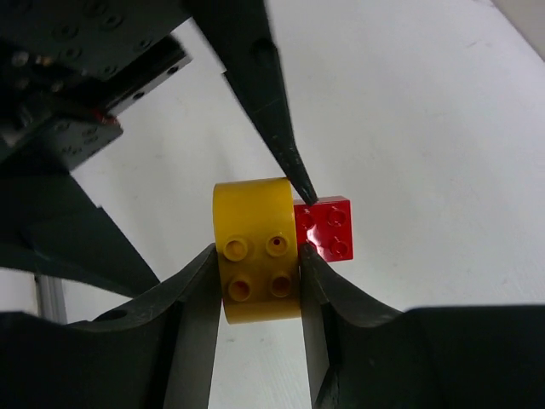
narrower than 0.01 m, the yellow lego seen at (254, 219)? True or false?
=> False
Please tell me the depth of the red lego seen at (324, 223) as seen from the camera. (Unit: metres)
=> About 0.157 m
How long do you think the yellow lego seen at (254, 219) is (metres)?
=> About 0.057 m
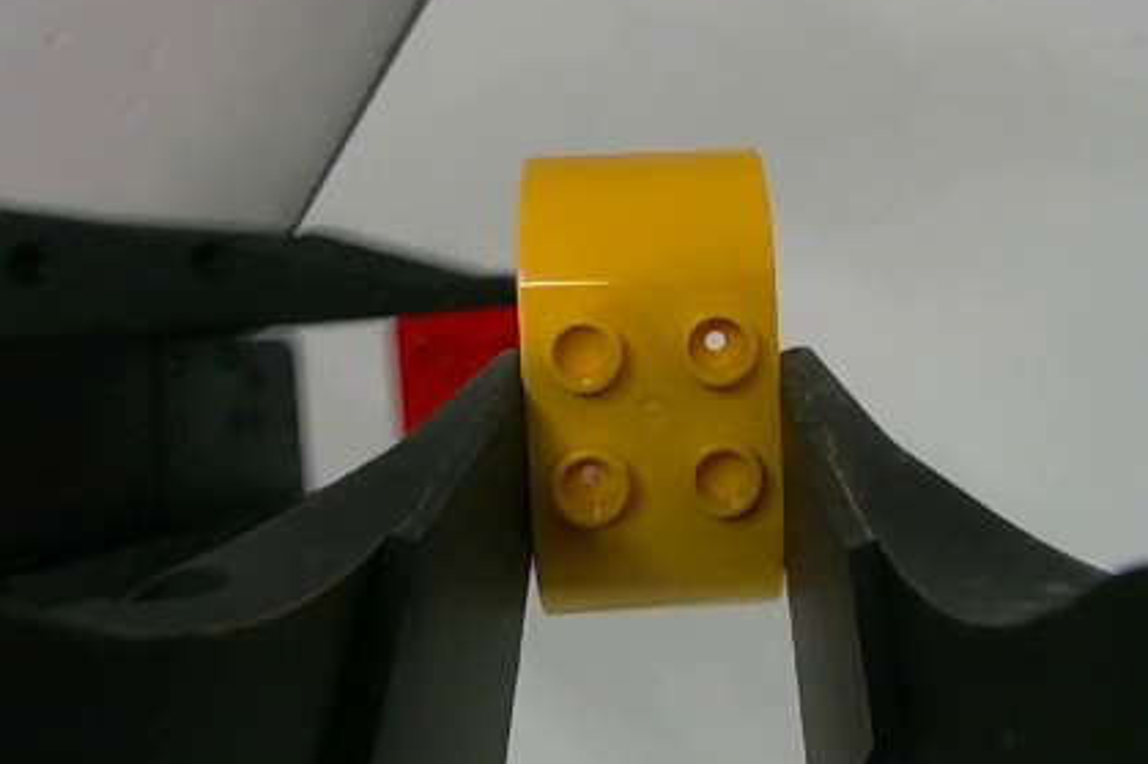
Please tell me the depth of the yellow lego as seen from the camera. (Unit: metres)
=> About 0.131 m
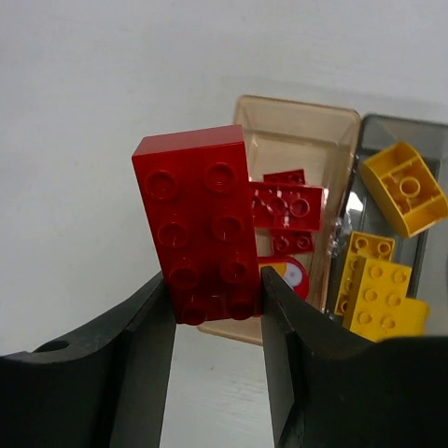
Please tell me the depth of the red lego seen at (191, 173) as seen from the camera. (Unit: metres)
=> About 0.106 m
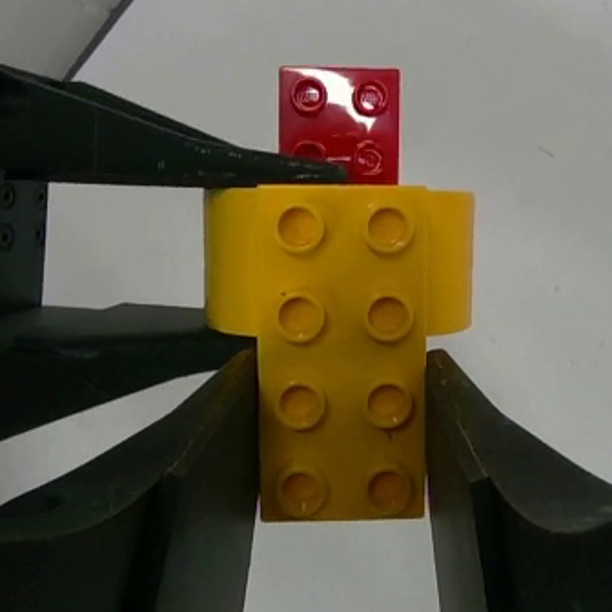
Please tell me the depth of the red lego seen at (337, 112) as seen from the camera. (Unit: metres)
=> About 0.176 m
